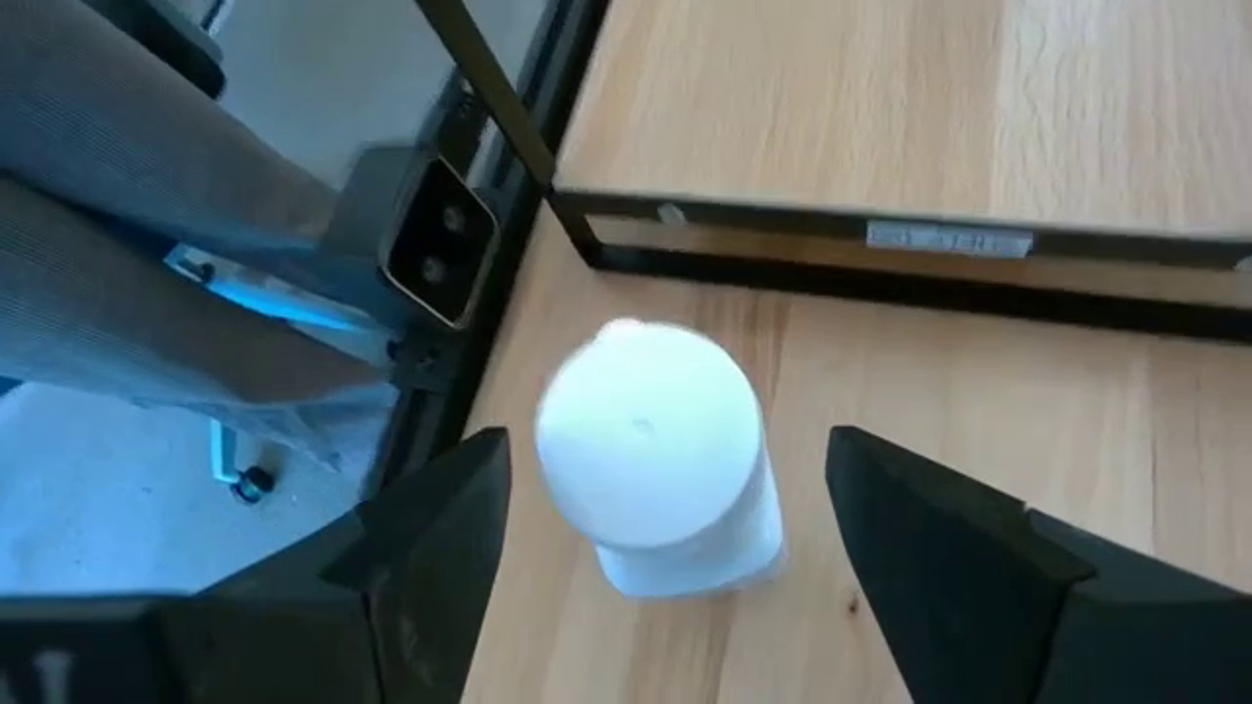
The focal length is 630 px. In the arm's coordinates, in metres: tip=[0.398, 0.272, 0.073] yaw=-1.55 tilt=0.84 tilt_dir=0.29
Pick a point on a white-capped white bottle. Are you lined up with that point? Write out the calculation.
White-capped white bottle: at (656, 456)
Where the gripper would land if lowered vertically: (685, 452)
Error right in the image ≈ -0.003 m
Error up in the image ≈ -0.003 m
Image right, in the arm's axes = (cos(yaw), sin(yaw)) = (cos(-1.55), sin(-1.55)) = (0.021, -1.000)
Image up, in the arm's axes = (-sin(yaw), cos(yaw)) = (1.000, 0.021)
Move = error right × image right + error up × image up = -0.003 × (0.021, -1.000) + (-0.003) × (1.000, 0.021) = (-0.003, 0.003) m
Goal = tip + move = (0.398, 0.272) + (-0.003, 0.003) = (0.395, 0.275) m
Distance to move = √((-0.003)² + 0.003²) = 0.004 m
Lined up (within 0.02 m)? 0.004 < 0.02, so yes
